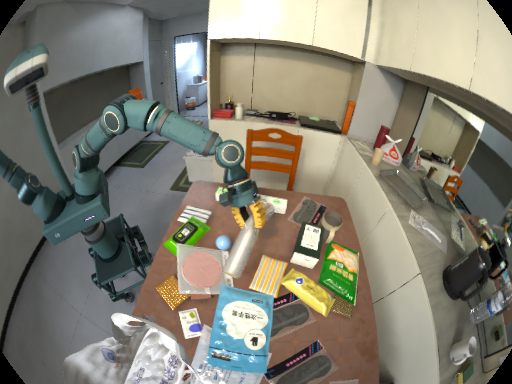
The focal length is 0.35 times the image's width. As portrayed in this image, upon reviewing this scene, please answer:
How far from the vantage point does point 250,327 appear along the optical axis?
418 mm

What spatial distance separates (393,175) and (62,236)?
75.87 inches

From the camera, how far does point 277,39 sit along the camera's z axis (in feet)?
3.19

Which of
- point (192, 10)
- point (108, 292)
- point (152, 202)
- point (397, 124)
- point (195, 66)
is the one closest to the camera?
point (108, 292)

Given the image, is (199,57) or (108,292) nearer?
(108,292)

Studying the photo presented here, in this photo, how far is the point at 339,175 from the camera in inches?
59.20

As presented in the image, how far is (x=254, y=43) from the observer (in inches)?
48.34

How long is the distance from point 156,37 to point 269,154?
13.233 ft

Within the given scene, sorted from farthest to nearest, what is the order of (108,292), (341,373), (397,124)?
(397,124) → (108,292) → (341,373)

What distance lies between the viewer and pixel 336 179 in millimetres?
1567

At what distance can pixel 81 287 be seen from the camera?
0.93 meters

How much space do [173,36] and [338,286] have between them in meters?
4.87

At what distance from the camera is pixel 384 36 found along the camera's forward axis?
2.398 ft

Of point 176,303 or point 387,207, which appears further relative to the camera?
point 387,207

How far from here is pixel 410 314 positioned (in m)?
0.42

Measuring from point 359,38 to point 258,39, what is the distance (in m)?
0.77

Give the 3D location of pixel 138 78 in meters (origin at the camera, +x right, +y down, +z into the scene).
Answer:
(-2.108, -2.036, 2.313)

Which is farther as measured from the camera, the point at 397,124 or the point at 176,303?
the point at 397,124

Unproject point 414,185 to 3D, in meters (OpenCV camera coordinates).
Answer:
(1.066, -0.044, 0.888)

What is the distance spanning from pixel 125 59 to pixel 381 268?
12.157ft

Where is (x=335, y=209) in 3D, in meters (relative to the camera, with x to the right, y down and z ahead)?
(0.396, 0.087, 0.840)

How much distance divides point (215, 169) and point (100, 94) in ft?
7.79

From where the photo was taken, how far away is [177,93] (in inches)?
146.19
